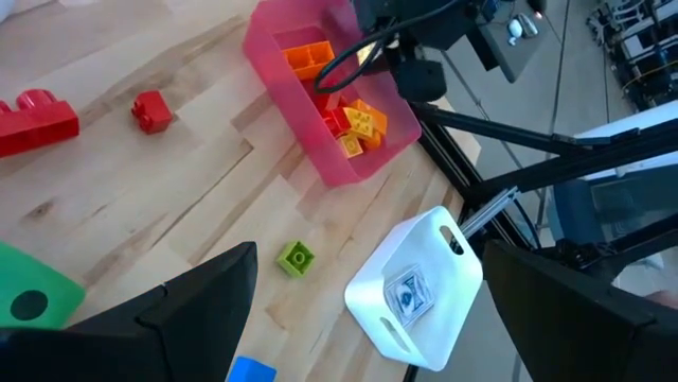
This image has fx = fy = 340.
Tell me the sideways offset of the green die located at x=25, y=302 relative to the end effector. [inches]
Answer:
left: 8.0
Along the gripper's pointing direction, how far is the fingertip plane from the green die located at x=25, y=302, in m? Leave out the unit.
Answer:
0.074
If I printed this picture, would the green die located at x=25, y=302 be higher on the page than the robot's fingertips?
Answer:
no
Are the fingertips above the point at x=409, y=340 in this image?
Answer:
yes
